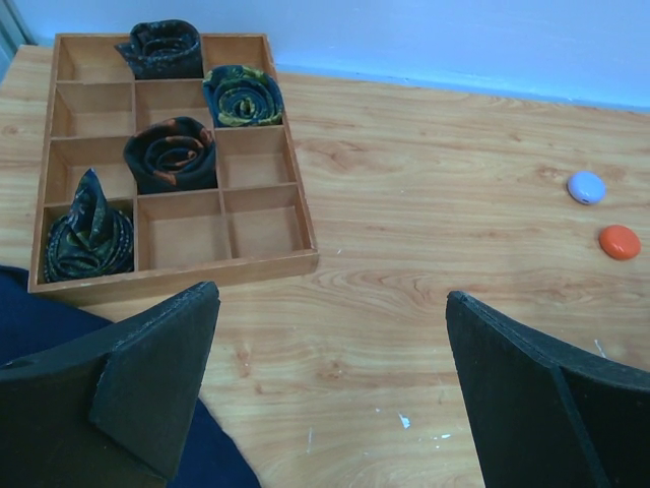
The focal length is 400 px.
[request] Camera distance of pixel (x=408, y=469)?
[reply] 364mm
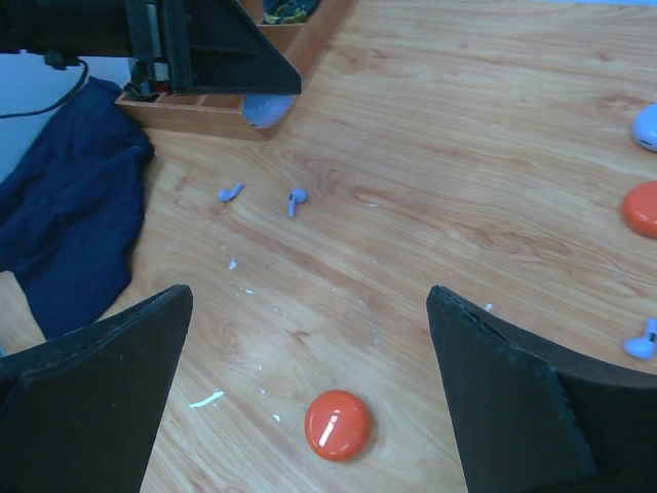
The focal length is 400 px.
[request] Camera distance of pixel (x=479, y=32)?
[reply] 497mm
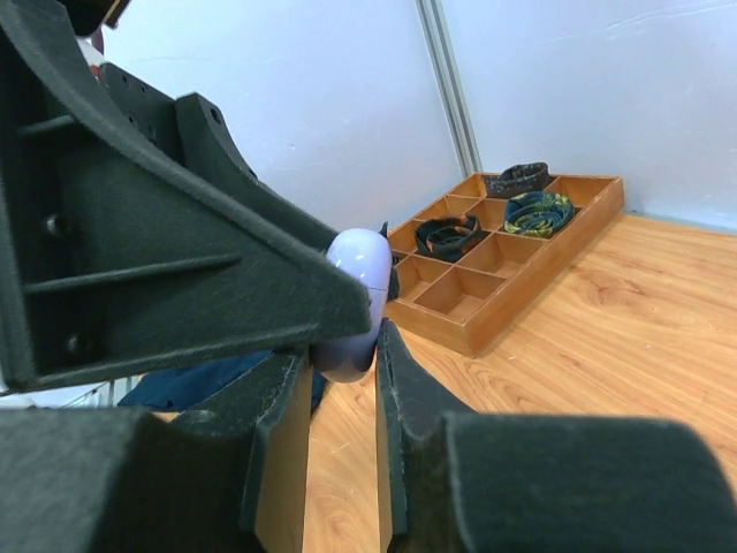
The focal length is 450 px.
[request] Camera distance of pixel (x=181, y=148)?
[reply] 185mm
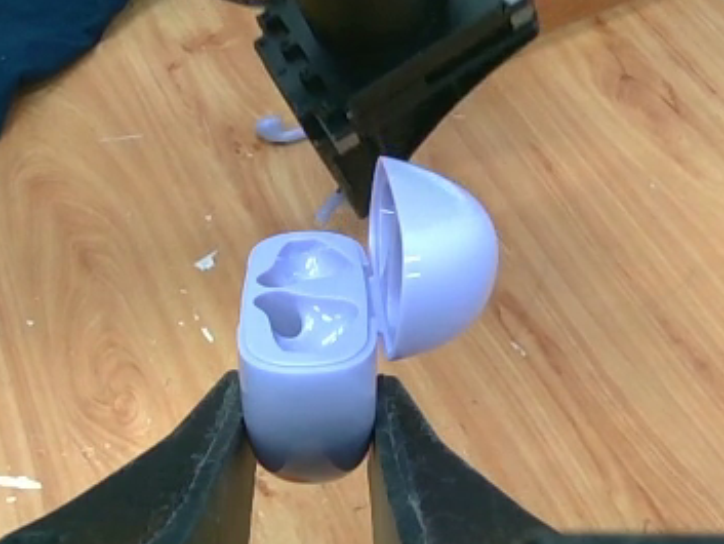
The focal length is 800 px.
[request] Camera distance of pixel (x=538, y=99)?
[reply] 518mm
